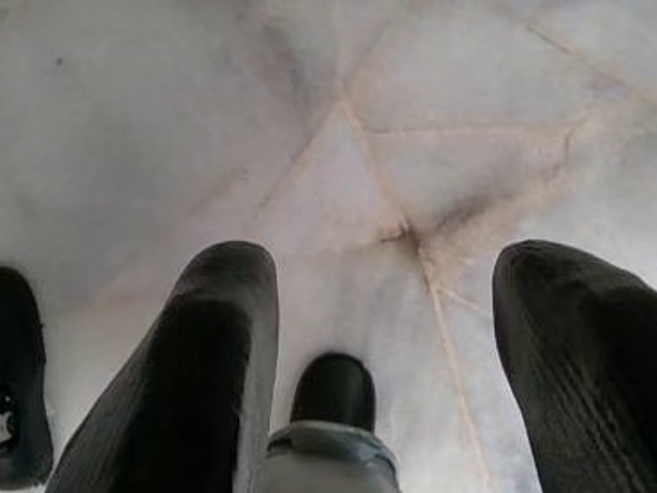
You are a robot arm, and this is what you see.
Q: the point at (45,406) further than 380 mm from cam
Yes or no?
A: yes
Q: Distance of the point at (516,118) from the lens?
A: 653 mm
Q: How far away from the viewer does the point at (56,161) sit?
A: 662 mm
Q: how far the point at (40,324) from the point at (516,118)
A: 475 mm
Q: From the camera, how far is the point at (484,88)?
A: 655 mm
